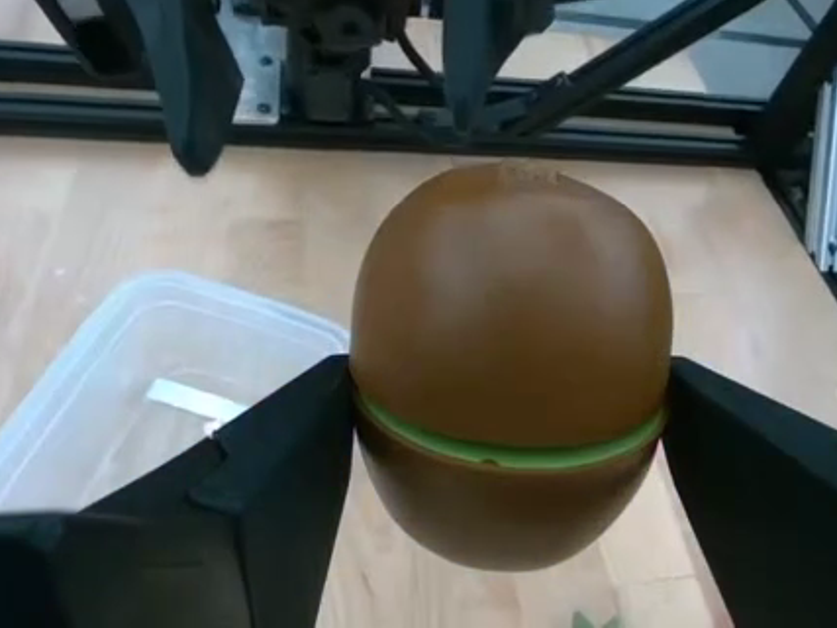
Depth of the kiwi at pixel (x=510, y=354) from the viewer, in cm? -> about 8.1 centimetres
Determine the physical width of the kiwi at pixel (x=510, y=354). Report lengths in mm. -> about 46 millimetres
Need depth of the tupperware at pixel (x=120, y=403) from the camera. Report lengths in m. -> about 0.307 metres
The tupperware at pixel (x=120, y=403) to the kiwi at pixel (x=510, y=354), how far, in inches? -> about 11.3 inches
